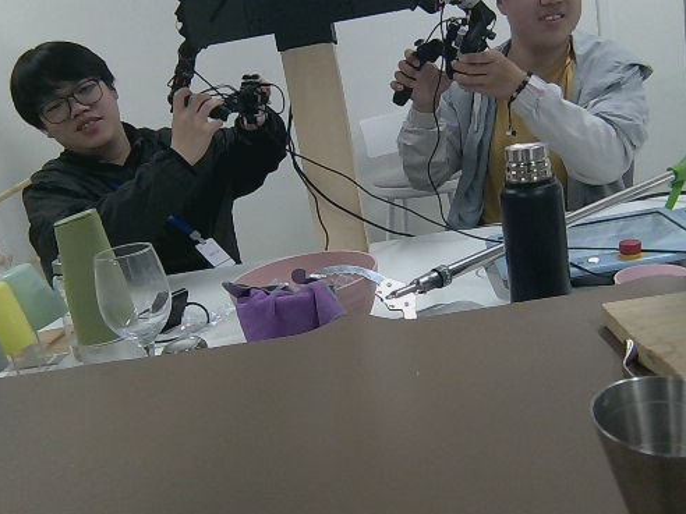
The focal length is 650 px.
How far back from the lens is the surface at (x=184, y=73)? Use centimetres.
123 centimetres
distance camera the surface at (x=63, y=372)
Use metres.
0.60 metres
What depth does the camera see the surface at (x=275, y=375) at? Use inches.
21 inches
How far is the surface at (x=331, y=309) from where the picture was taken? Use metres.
0.73 metres
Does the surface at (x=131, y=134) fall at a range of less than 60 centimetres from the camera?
no
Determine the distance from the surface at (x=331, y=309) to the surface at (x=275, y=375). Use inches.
8 inches
